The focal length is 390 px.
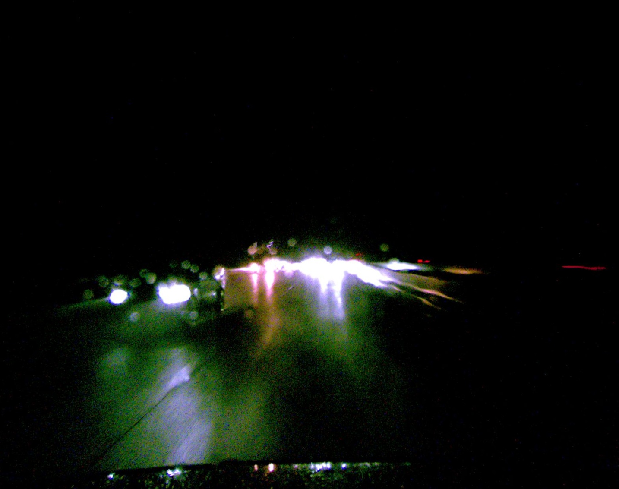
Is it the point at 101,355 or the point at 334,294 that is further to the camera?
the point at 334,294

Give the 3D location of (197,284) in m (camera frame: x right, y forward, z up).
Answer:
(-2.79, 9.80, -0.99)

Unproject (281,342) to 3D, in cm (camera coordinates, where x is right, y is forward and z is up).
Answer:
(-56, 773, -193)

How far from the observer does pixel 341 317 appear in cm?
1055

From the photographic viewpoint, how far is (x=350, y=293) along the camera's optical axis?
1747 cm

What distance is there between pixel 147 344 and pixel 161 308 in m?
0.80

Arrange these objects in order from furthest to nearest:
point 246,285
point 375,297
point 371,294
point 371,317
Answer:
point 246,285
point 371,294
point 375,297
point 371,317

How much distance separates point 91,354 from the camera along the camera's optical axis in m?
7.26

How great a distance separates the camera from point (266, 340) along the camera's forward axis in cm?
801

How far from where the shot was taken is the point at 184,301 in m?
8.92

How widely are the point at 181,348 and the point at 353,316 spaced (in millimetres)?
4893

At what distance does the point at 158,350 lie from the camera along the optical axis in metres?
7.53

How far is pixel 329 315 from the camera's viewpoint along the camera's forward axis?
11.4 meters

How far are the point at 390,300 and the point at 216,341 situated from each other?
26.6 feet

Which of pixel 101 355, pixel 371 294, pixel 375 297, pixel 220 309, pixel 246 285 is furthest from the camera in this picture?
pixel 246 285

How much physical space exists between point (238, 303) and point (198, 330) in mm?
5898

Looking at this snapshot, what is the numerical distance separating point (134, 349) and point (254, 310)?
17.3 ft

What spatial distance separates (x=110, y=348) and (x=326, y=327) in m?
4.65

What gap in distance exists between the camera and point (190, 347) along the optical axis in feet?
25.3

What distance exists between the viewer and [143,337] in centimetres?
853

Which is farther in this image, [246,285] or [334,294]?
[246,285]

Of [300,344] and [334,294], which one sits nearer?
[300,344]

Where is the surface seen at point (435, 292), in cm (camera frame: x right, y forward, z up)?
(370, 1141, -141)
